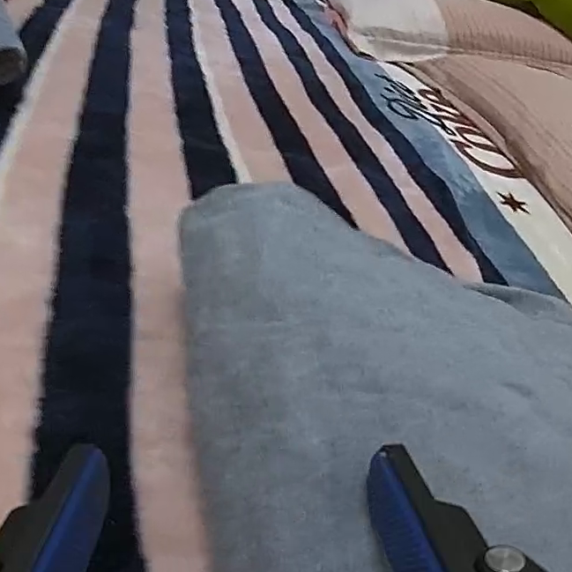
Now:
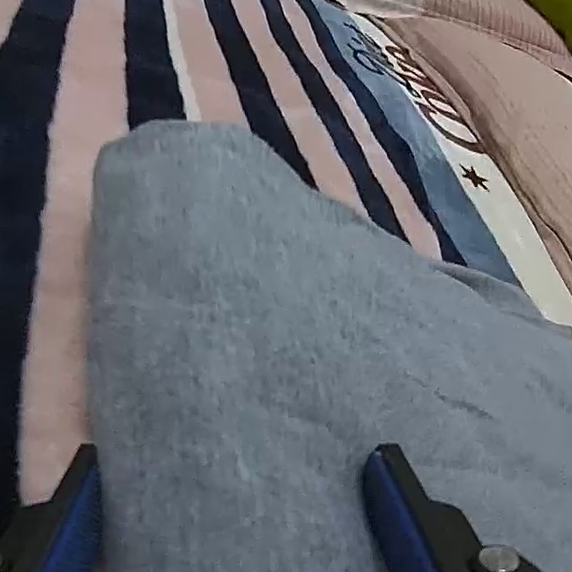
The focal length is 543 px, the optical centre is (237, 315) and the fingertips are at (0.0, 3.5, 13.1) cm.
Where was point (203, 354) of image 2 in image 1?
[281, 358]
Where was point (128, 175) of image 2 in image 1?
[207, 229]
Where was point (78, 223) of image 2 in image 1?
[161, 284]
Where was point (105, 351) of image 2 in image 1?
[203, 365]
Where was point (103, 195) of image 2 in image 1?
[188, 248]
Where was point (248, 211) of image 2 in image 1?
[307, 249]
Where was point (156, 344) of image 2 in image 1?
[244, 354]
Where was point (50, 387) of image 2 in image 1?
[152, 409]
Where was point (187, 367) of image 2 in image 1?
[270, 368]
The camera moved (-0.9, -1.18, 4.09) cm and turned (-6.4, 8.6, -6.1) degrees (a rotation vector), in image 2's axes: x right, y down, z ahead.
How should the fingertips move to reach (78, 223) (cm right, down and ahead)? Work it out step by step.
Match in image 1: (161, 284)
Lens distortion: too large to triangulate
Depth by eye ≈ 17.8 cm
Right of the camera ≈ -5.5 cm
Down from the camera ≈ -3.1 cm
Offset = (right, down, depth) - fingertips = (-5.5, -3.1, 17.8) - (0.0, 3.5, 13.1) = (-5.5, -6.6, 4.7) cm
If I closed now, would that point be between the fingertips? no
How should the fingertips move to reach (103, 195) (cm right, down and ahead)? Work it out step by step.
Match in image 1: (188, 248)
Lens distortion: too large to triangulate
Depth by eye ≈ 15.9 cm
Right of the camera ≈ -4.1 cm
Down from the camera ≈ -3.7 cm
Offset = (right, down, depth) - fingertips = (-4.1, -3.7, 15.9) - (0.0, 3.5, 13.1) = (-4.1, -7.2, 2.8) cm
If I closed now, would that point be between the fingertips? no
